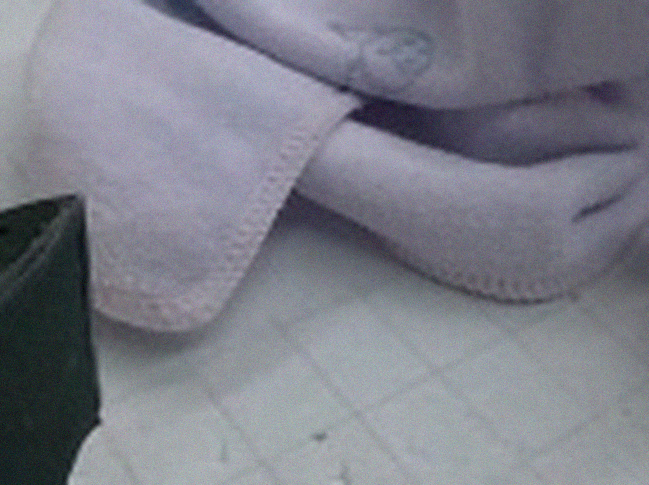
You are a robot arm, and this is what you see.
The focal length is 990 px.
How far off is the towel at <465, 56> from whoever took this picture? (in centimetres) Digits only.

21.0

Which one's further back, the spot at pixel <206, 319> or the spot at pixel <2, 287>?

spot at pixel <206, 319>

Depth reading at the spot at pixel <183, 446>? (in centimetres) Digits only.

16.7

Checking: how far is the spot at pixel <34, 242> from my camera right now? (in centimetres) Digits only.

8.9

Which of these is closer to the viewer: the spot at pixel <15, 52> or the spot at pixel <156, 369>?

spot at pixel <156, 369>

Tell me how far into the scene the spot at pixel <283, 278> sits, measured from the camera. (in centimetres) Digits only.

20.1

